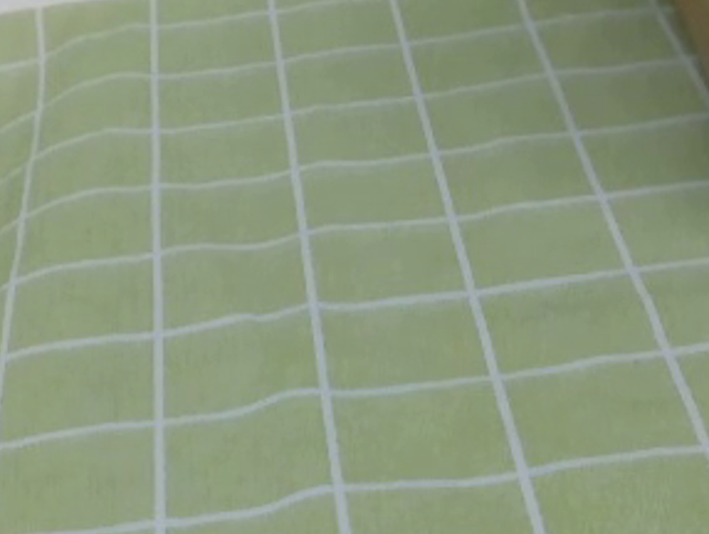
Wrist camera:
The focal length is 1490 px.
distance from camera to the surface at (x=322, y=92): 0.591 m.
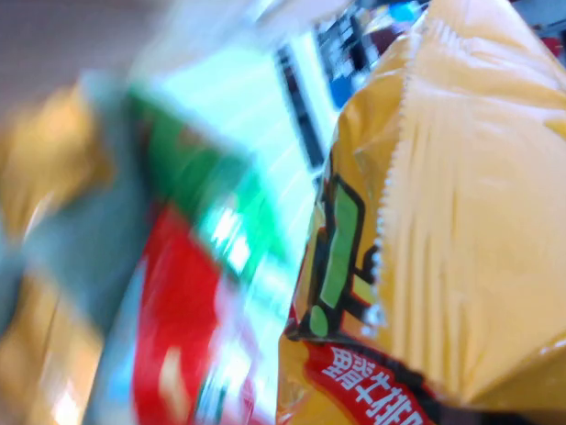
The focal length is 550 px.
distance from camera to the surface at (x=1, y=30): 0.357 m.
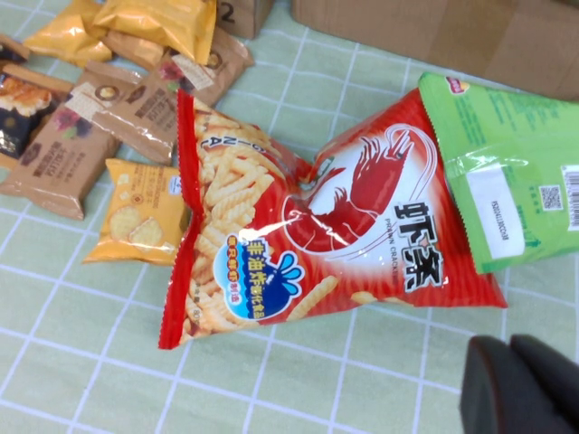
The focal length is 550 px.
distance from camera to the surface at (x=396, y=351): 0.347 m.
